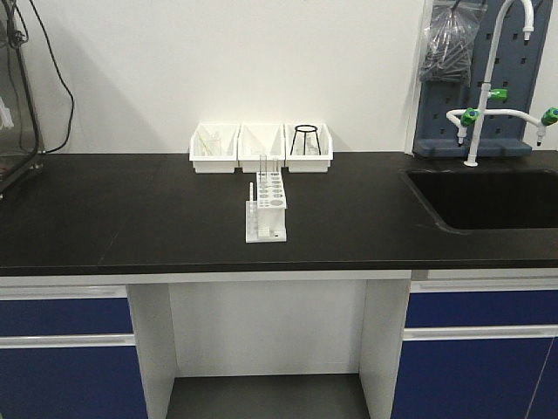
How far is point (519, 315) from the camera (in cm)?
106.7
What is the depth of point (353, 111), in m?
1.568
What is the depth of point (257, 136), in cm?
158.1
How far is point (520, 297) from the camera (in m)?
1.041
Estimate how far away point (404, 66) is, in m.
1.519
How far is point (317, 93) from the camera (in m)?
1.537
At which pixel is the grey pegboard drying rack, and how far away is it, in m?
(517, 62), 1.456 m
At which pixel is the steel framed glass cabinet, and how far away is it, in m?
(16, 104), 1.500 m
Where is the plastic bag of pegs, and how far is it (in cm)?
(452, 27), 144.5 cm
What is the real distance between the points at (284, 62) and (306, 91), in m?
0.125
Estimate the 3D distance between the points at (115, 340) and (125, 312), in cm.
9.7
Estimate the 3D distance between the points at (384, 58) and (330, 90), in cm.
21.0
